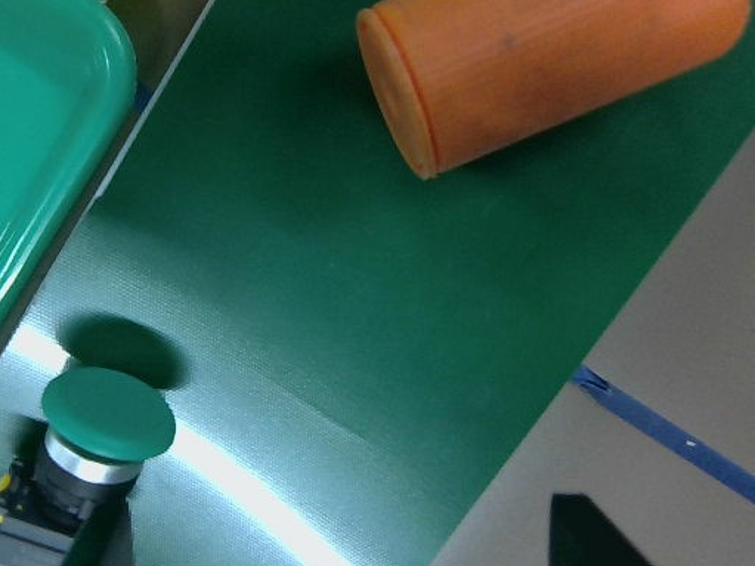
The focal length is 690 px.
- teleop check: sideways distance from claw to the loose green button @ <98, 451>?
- left by 6.3 centimeters
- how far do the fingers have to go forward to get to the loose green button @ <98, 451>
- 2.9 centimeters
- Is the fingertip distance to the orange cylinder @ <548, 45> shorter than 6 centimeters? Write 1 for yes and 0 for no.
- 0
